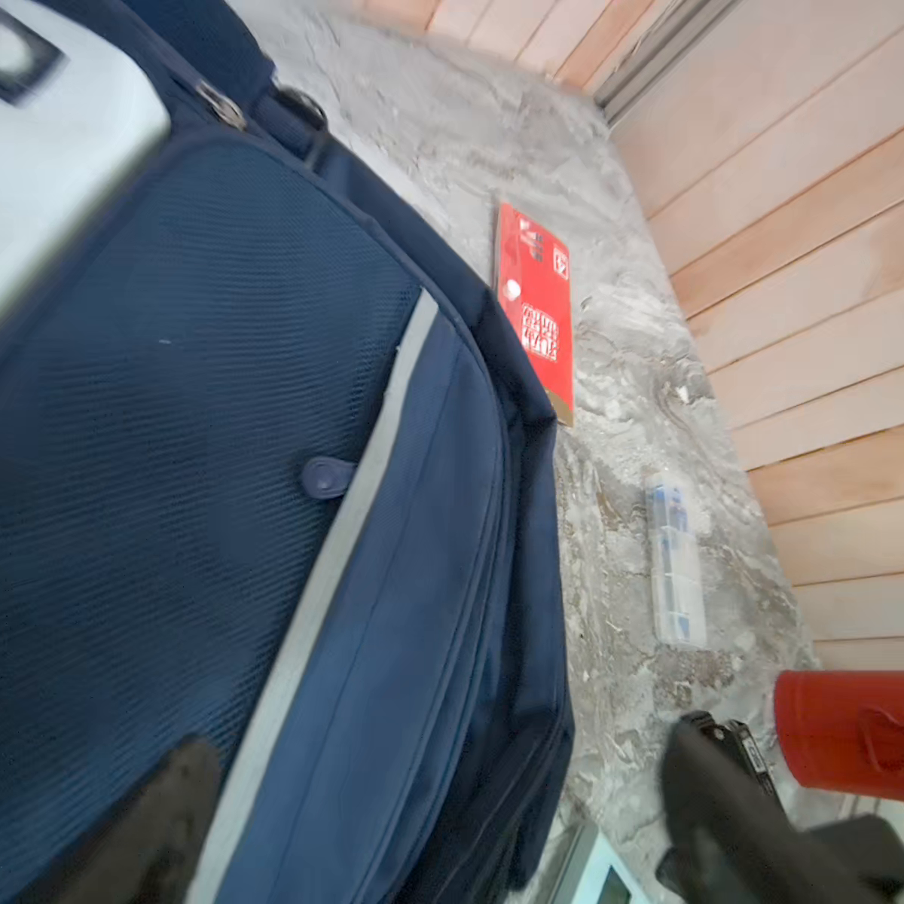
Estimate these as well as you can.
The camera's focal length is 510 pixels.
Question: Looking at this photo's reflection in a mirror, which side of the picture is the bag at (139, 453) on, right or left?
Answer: Right

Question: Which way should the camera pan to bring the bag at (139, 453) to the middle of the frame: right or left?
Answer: Left

